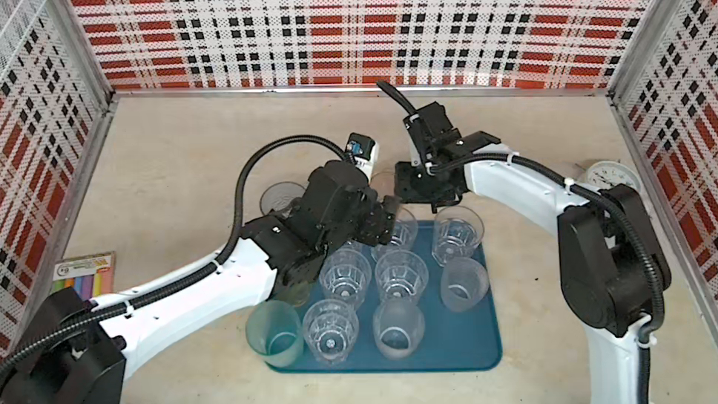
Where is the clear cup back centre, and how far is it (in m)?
(399, 278), 0.929 m
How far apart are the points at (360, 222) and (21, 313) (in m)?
0.663
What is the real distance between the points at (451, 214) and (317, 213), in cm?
38.7
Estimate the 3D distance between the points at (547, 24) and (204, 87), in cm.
77.8
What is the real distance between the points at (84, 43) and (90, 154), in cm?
23.8
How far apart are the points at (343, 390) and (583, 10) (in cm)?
86.7
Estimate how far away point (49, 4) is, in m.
1.045
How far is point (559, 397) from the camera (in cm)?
81.9
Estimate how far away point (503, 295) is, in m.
0.911
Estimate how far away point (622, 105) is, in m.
1.254
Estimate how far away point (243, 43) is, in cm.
119.4
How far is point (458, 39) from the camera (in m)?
1.200
